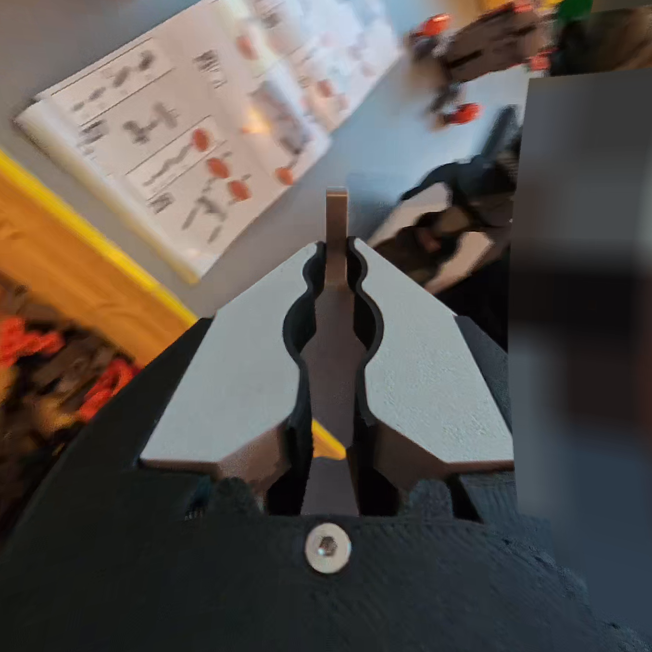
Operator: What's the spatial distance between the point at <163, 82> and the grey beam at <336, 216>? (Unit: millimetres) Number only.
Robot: 175
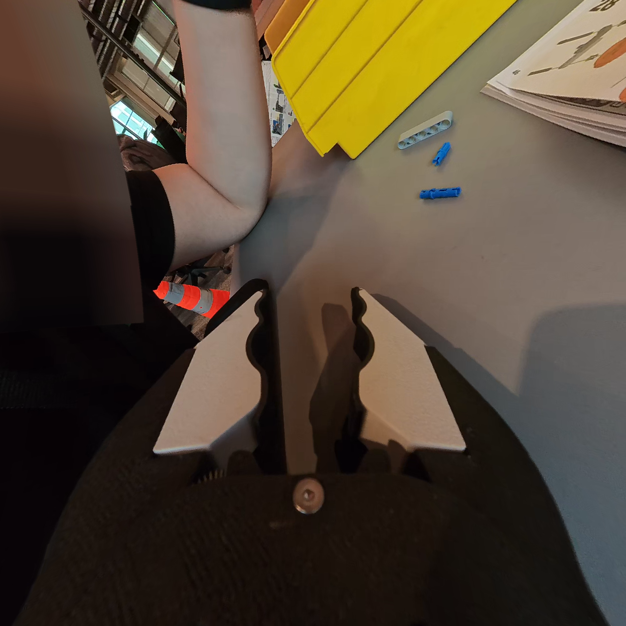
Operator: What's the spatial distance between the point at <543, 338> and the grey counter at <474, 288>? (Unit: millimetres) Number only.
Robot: 35
